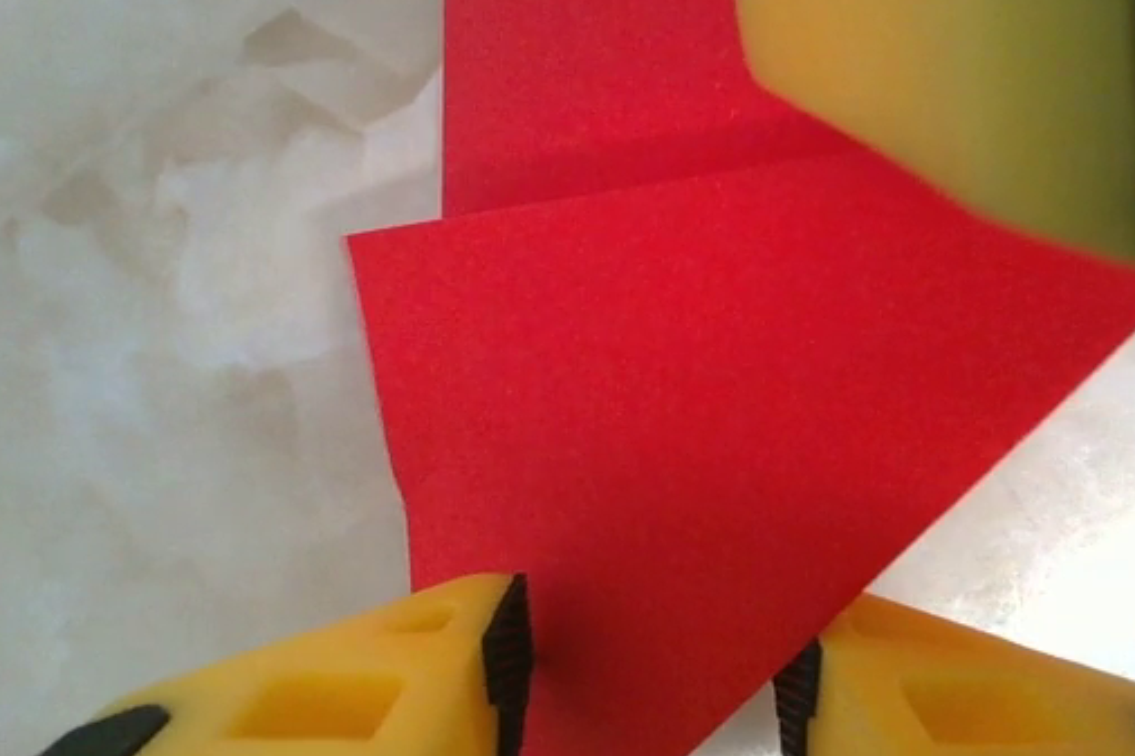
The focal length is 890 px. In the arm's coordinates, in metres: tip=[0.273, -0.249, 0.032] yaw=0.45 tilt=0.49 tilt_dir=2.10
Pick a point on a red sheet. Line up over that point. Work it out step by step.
Red sheet: at (689, 393)
Where the gripper would land: (654, 621)
Gap right in the picture ≈ 0.004 m
Gap up in the picture ≈ 0.025 m
Picture right, in the arm's axes = (cos(yaw), sin(yaw)) = (cos(0.45), sin(0.45)) = (0.900, 0.435)
Picture up, in the arm's axes = (-sin(yaw), cos(yaw)) = (-0.435, 0.900)
Move = gap right · picture right + gap up · picture up = 0.004 · (0.900, 0.435) + 0.025 · (-0.435, 0.900) = (-0.007, 0.024) m
New position = tip + move = (0.273, -0.249) + (-0.007, 0.024) = (0.266, -0.225) m
Length of the move = √((-0.007)² + 0.024²) = 0.025 m
Already lined up (within 0.02 m)? 0.025 ≥ 0.02, so no
